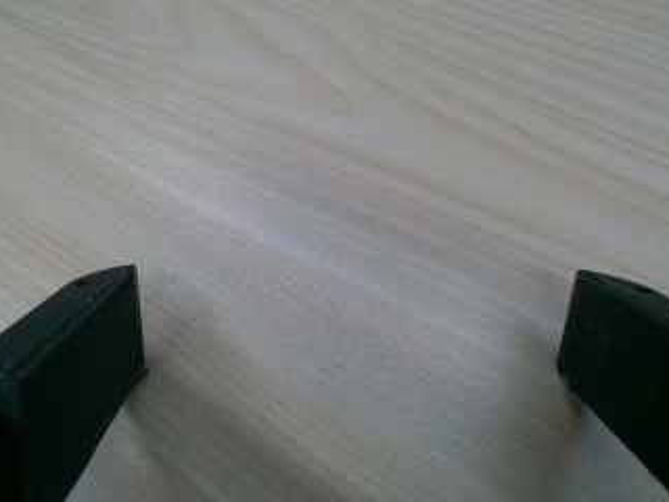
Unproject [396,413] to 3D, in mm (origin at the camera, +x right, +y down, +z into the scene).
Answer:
(13, 34, 96)

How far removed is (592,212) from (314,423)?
0.290 feet

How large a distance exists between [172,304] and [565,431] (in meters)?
0.089

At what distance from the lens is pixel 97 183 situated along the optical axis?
0.383ft

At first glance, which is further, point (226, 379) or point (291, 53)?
point (291, 53)

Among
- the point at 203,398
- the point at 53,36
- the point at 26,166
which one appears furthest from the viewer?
the point at 53,36

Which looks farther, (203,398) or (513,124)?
(513,124)

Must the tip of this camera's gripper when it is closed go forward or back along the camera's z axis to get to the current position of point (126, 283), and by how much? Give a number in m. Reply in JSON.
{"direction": "back", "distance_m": 0.039}

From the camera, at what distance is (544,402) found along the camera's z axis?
9.8 cm

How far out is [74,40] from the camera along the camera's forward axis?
5.53 inches

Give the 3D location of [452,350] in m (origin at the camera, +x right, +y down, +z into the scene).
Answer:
(0.026, 0.022, 0.103)

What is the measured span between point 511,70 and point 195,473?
14.1 centimetres

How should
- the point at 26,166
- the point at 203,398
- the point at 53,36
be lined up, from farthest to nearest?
the point at 53,36 → the point at 26,166 → the point at 203,398

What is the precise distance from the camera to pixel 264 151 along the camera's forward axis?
0.124 meters

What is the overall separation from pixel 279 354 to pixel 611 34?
0.148 metres

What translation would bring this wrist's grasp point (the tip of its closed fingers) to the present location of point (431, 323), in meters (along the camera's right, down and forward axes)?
(0.021, 0.010, -0.008)

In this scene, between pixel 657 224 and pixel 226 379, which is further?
pixel 657 224

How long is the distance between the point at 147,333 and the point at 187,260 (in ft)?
0.064

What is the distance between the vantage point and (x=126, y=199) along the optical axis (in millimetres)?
115

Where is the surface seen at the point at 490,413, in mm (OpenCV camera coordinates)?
(32, 34, 97)

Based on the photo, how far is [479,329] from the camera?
10.5 cm

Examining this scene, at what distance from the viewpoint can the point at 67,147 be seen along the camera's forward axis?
0.399ft

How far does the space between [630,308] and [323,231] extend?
65 millimetres

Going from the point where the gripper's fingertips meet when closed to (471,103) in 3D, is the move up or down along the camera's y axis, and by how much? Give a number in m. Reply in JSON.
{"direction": "up", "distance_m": 0.050}

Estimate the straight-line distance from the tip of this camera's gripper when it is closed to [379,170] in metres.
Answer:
0.032

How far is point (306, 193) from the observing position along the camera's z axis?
11.9 centimetres

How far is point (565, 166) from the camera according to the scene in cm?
12.8
